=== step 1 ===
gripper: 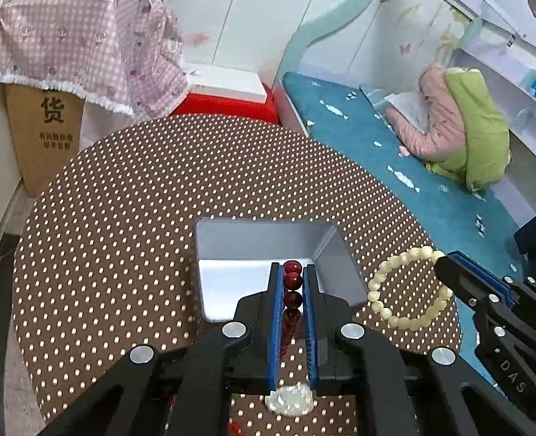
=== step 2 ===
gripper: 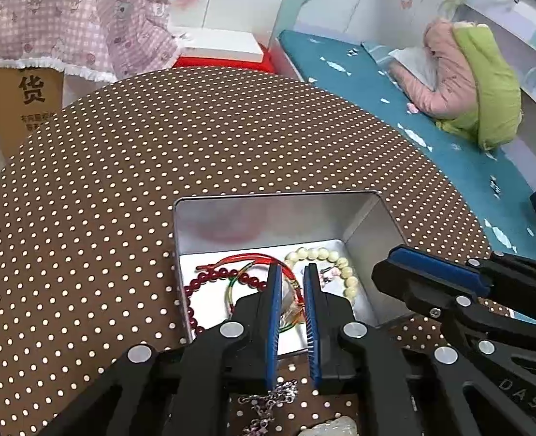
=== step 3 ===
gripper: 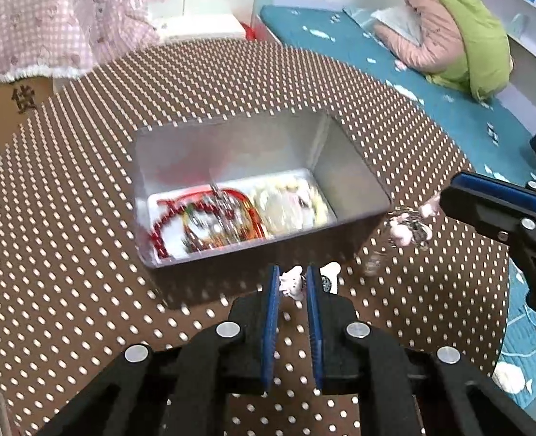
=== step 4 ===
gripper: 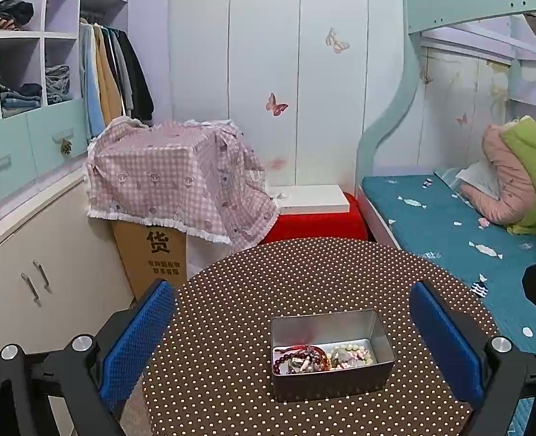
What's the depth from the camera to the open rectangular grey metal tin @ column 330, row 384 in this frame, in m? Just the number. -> 0.30
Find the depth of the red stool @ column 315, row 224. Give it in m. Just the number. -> 1.54
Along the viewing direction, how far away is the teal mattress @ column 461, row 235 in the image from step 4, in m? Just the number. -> 1.12
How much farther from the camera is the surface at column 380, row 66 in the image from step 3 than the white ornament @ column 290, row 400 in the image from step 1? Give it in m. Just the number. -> 0.84
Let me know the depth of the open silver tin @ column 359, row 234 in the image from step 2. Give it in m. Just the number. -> 0.23
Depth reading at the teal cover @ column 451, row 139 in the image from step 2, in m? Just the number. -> 1.11
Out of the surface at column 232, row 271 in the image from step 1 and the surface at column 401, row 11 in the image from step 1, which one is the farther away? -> surface at column 401, row 11 in the image from step 1
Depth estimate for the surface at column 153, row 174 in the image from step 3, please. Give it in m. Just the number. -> 0.20
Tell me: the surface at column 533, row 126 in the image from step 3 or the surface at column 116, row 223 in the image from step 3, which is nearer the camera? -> surface at column 116, row 223 in the image from step 3
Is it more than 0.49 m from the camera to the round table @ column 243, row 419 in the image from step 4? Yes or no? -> no
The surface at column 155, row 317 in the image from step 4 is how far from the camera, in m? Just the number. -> 0.10
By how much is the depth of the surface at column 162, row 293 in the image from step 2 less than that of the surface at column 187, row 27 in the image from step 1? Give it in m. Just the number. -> 1.07
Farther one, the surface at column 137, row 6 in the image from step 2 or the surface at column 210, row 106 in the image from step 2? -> surface at column 137, row 6 in the image from step 2
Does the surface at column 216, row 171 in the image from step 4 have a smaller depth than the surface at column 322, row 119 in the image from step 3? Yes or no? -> no
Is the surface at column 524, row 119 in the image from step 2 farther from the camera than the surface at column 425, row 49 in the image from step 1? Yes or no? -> no
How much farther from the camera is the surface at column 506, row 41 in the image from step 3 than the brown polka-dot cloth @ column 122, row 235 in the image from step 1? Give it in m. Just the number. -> 0.56
